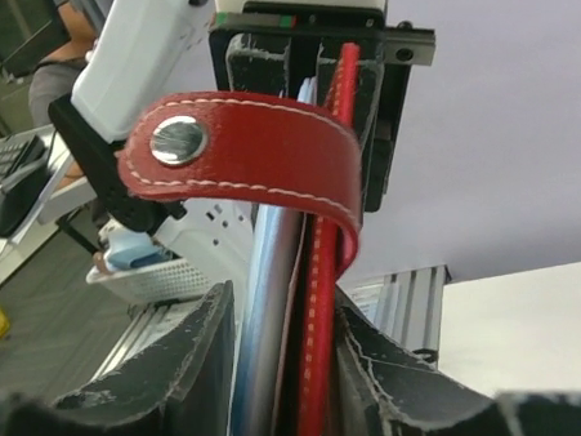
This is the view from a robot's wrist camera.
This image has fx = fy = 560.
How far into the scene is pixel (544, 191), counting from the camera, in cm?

The depth is 69.2 centimeters.

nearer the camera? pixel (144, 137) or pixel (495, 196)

Pixel (144, 137), by the look of it.

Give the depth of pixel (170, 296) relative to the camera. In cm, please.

Somewhere near 101.6 centimeters.

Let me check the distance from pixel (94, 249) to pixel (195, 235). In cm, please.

Looks like 137.1 centimeters.

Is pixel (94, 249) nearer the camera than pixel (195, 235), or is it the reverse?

Pixel (195, 235) is closer to the camera.

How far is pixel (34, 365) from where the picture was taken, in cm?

I'd estimate 278.6 centimeters.

